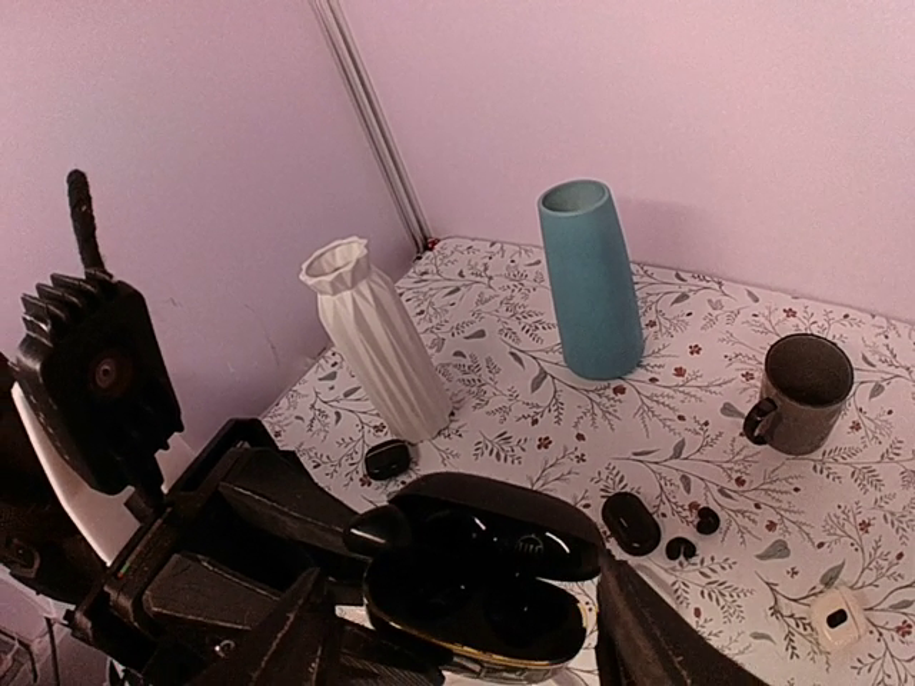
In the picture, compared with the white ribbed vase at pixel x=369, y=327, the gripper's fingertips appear lower.
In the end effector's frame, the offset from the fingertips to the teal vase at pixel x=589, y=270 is 12 centimeters to the right, 4 centimeters down and 37 centimeters forward.
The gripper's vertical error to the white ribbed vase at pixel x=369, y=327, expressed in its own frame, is 9 centimeters down.
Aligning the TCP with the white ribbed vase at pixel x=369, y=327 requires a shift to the left.
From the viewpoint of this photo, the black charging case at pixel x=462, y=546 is 11 centimeters away.
